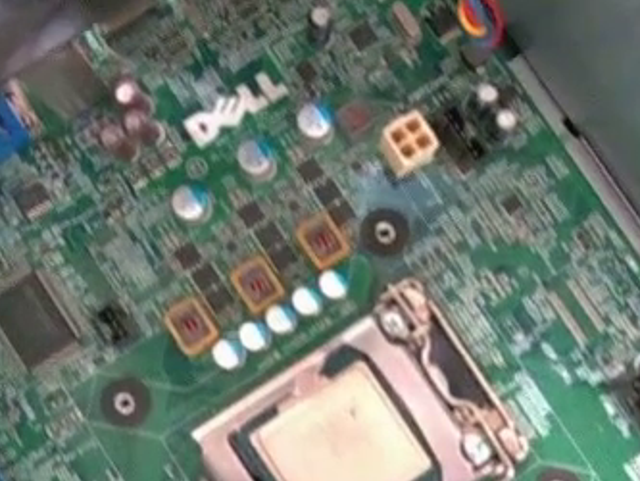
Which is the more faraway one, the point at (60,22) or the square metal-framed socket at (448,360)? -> The square metal-framed socket at (448,360).
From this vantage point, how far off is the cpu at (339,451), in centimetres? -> 17.5 cm.
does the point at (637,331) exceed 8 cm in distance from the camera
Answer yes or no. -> Yes.
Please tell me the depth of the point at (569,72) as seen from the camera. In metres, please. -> 0.190 m.
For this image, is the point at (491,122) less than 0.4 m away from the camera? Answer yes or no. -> Yes.
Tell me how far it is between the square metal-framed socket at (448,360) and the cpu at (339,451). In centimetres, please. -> 3.4 cm.
